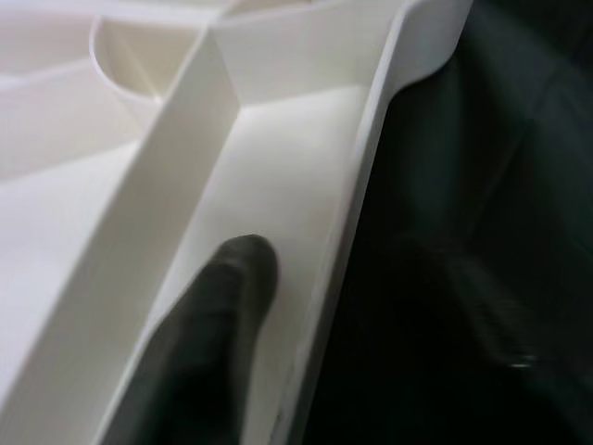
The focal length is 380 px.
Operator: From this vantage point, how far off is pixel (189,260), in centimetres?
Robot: From where the picture was taken, pixel (189,260) is about 12.3 cm away.
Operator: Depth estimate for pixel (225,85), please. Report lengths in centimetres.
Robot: Seen from the camera, pixel (225,85) lies at a depth of 14.2 cm.
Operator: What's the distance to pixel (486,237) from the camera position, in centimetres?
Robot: From the look of it, pixel (486,237) is 10.8 cm from the camera.
